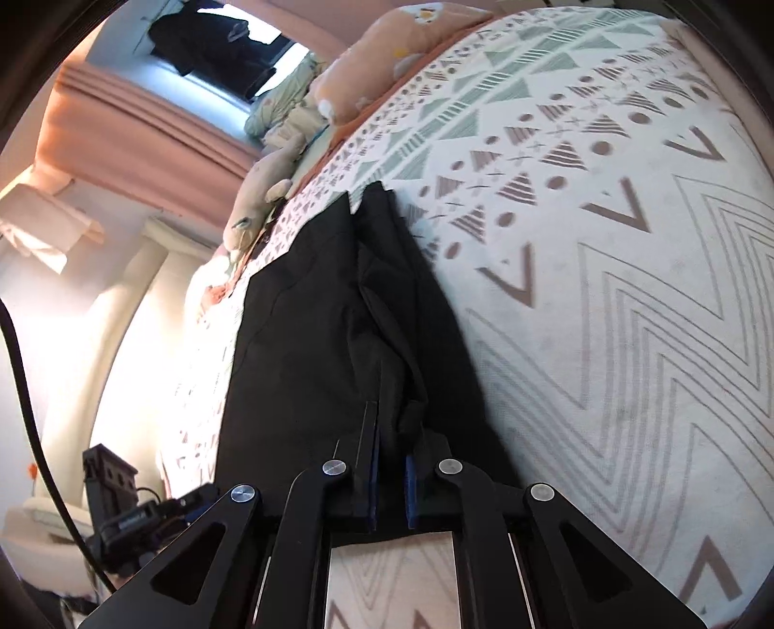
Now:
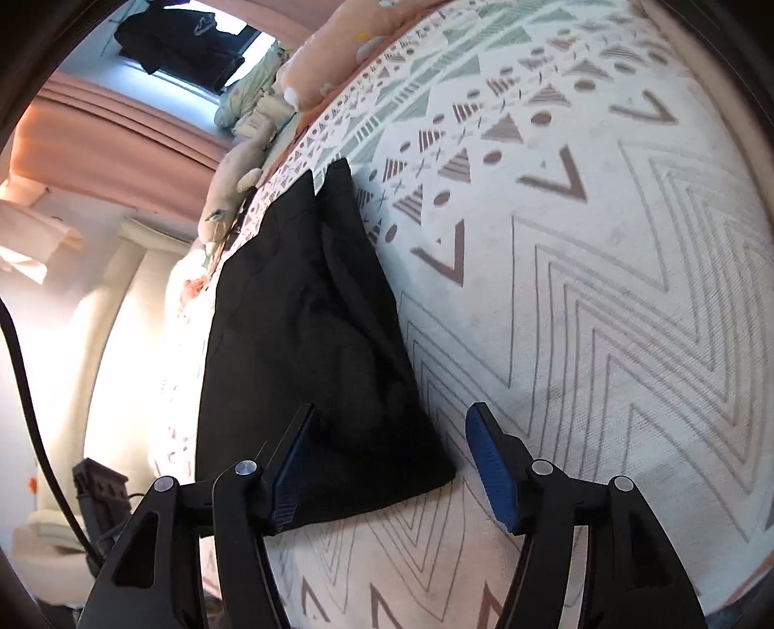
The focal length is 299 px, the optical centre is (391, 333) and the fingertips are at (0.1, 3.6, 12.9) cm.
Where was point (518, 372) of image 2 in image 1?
[590, 394]
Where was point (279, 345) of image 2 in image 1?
[315, 361]
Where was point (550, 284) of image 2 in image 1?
[618, 309]
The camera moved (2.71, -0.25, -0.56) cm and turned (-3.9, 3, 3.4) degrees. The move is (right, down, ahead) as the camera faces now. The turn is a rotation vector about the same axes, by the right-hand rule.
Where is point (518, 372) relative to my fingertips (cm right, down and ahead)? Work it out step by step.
Match in image 1: (590, 394)
Lens distortion: too large to triangulate
Estimated depth ~ 11.4 cm
Right of the camera ~ 5.2 cm
Down from the camera ~ 1.6 cm
From the fingertips = (right, down, depth) - fingertips = (5.2, 1.6, 11.4) - (0.1, 3.6, 12.9) = (5.1, -2.0, -1.5) cm
If I closed now, would that point be between the fingertips? no
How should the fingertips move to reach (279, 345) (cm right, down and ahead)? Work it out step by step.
Match in image 1: (315, 361)
Lens distortion: too large to triangulate
Estimated depth ~ 19.9 cm
Right of the camera ~ -7.9 cm
Down from the camera ~ 0.8 cm
From the fingertips = (right, down, depth) - fingertips = (-7.9, 0.8, 19.9) - (0.1, 3.6, 12.9) = (-8.0, -2.8, 7.0) cm
If I closed now, would that point be between the fingertips? no
